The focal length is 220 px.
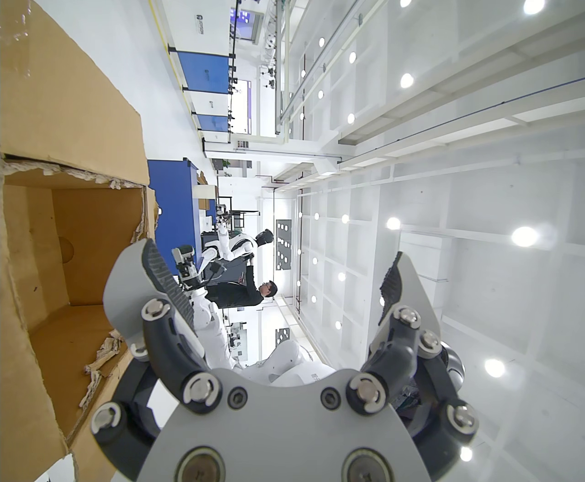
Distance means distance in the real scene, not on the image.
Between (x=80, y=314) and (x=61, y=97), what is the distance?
0.347m

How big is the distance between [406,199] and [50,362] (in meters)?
7.758

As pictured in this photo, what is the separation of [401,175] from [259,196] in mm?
5426

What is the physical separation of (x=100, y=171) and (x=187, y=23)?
13.233 ft

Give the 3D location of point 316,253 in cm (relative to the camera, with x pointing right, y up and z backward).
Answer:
(146.5, -32.3, -1023.0)

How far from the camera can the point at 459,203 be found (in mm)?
5341

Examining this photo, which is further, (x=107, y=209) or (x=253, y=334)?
(x=253, y=334)

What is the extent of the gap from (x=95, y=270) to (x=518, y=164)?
6586 millimetres

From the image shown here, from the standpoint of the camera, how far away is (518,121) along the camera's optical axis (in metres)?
3.704

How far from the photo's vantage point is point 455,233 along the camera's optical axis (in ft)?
17.833

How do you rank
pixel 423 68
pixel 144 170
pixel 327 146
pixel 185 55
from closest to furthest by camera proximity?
pixel 144 170
pixel 185 55
pixel 423 68
pixel 327 146

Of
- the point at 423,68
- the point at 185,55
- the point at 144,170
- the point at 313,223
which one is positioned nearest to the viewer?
the point at 144,170

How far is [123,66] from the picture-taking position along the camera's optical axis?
1940 millimetres

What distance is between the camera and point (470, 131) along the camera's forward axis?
14.089 feet

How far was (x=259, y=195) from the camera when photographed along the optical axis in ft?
30.882

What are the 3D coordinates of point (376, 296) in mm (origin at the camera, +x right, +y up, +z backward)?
(3209, -1726, -7617)

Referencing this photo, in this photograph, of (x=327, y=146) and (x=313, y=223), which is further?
(x=313, y=223)

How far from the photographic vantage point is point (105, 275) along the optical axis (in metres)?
0.396

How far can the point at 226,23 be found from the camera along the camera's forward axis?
2806mm

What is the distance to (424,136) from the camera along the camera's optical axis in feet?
16.214

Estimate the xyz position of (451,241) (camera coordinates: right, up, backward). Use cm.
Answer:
(444.2, 14.7, -567.4)

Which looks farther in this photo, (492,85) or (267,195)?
(267,195)

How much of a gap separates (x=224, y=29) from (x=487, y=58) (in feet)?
16.201
